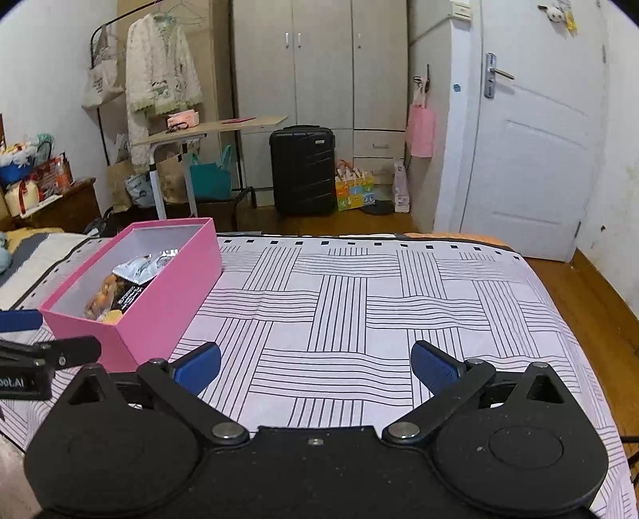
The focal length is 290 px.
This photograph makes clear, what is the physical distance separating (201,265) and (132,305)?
178 millimetres

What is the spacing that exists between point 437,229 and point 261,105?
1228 mm

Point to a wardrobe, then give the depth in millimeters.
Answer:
(320, 64), 1432 millimeters

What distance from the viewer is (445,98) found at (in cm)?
106.7

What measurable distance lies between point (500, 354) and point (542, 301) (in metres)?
0.192

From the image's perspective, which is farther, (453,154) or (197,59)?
(197,59)

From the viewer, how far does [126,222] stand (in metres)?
1.756

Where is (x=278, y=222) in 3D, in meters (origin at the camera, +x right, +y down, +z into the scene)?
(-0.217, -0.323, 1.734)

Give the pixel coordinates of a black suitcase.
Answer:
[304, 172]

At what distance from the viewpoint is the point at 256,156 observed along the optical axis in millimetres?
1730

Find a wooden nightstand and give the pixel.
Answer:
(60, 208)

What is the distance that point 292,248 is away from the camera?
616 mm

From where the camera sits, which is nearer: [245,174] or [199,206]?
[199,206]

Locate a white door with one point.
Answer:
[535, 152]

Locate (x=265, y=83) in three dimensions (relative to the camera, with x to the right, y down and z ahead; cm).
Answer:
(-29.3, -114.4, 147.3)

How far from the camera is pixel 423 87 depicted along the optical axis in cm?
123.8

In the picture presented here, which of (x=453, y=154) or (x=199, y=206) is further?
(x=199, y=206)

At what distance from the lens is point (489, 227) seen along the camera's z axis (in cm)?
132.4

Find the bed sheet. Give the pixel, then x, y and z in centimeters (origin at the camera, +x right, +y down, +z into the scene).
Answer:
(360, 304), at (6.9, 4.1, 45.7)

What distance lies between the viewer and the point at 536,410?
0.053 m

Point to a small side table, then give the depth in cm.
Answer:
(208, 130), 90.5 cm

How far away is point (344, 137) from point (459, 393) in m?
1.883

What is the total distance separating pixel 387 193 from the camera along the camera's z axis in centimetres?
189.8
